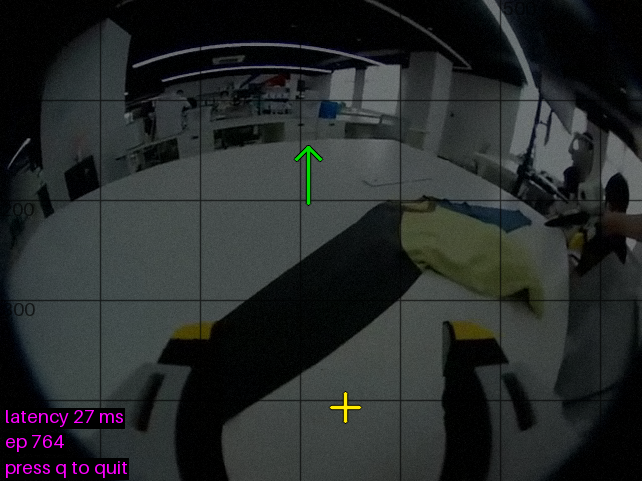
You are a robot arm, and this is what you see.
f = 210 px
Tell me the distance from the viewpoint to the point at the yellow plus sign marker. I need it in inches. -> About 5.4 in
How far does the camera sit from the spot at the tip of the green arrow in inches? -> About 33.9 in
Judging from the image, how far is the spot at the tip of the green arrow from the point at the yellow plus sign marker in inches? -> About 35.5 in
